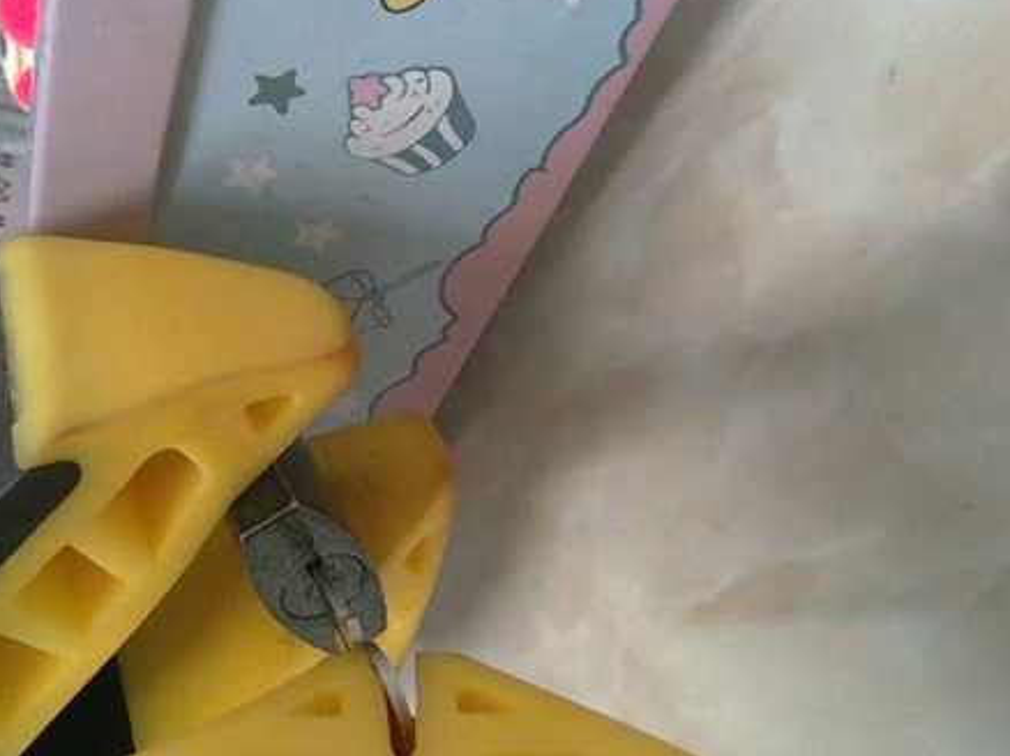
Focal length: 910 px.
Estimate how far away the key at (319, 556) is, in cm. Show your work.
True size ≈ 1.3 cm
Endpoints: (256, 593), (354, 537)
Apparent size = √((354 - 256)² + (593 - 537)²) = 113 px
Depth = focal length · true size / apparent size = 910 · 1.3 / 113 = 10.5 cm
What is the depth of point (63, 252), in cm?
10.2
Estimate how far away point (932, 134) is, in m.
0.107
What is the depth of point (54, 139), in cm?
10.8
